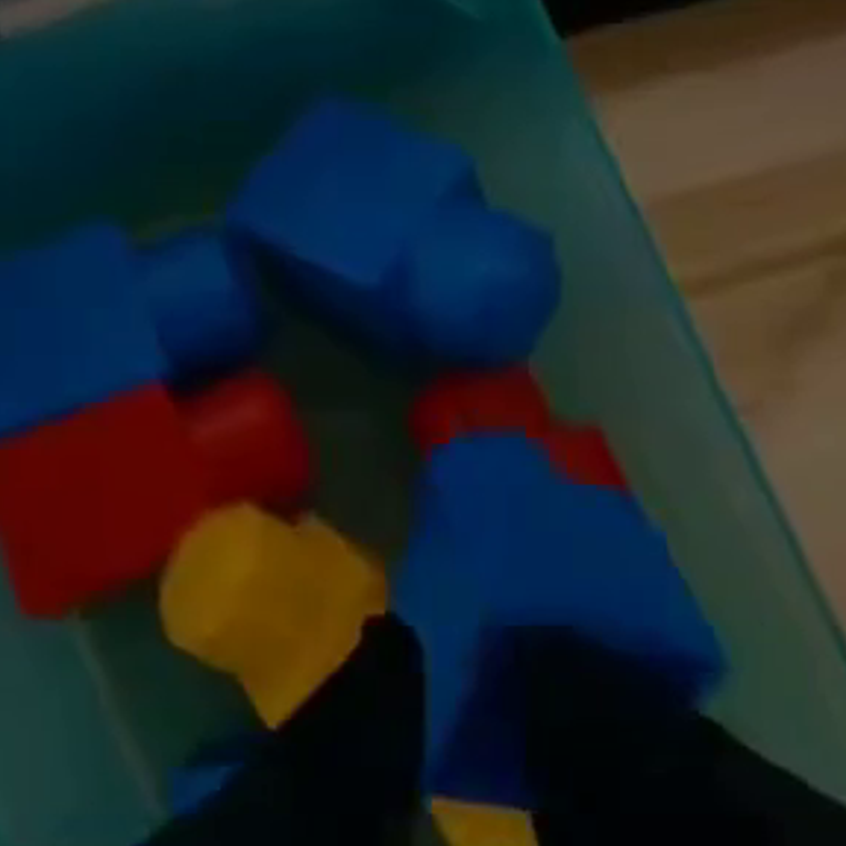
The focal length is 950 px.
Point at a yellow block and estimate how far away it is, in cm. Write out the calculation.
Position in the image: (271, 597)
Edge pixels: (210, 662), (325, 526)
Size in the image = sqrt((325 - 210)**2 + (662 - 526)**2) = 178 px
True size ~ 2.9 cm
Depth = focal length * true size / size in the image = 950 * 2.9 / 178 = 15.5 cm
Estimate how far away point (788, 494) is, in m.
0.21
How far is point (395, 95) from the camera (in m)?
0.19
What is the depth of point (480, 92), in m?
0.17
